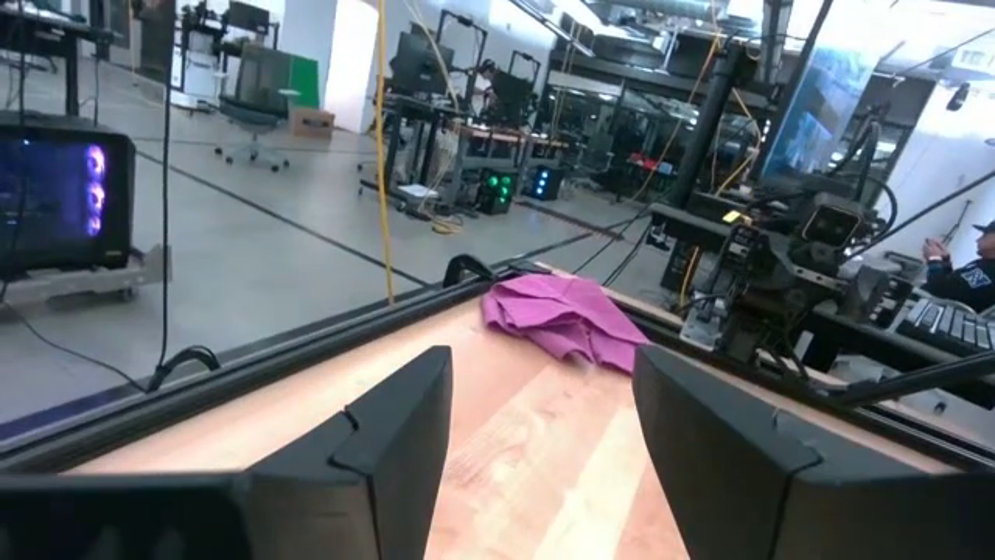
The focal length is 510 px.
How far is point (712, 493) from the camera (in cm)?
7.5
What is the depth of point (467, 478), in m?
0.383
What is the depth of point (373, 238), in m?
3.440
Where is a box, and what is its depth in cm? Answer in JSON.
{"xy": [313, 122], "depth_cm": 495.9}
